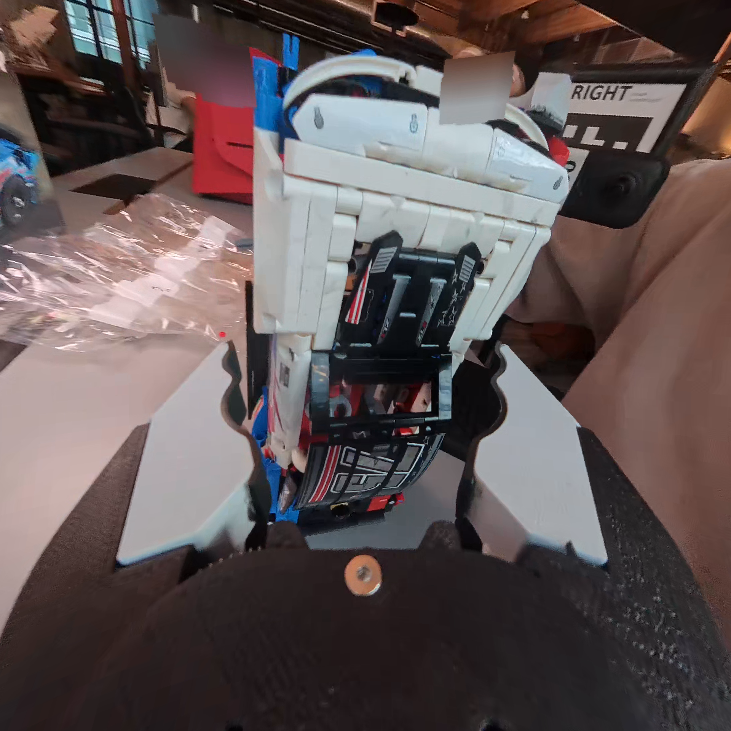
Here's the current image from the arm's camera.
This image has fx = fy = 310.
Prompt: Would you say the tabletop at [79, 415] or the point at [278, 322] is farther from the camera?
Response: tabletop at [79, 415]

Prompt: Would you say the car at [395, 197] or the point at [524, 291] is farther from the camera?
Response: point at [524, 291]

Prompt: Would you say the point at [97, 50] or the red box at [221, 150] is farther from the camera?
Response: point at [97, 50]

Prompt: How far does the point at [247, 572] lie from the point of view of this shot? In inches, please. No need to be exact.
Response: 2

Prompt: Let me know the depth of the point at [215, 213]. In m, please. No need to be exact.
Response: 0.73

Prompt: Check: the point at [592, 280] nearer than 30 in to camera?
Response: yep

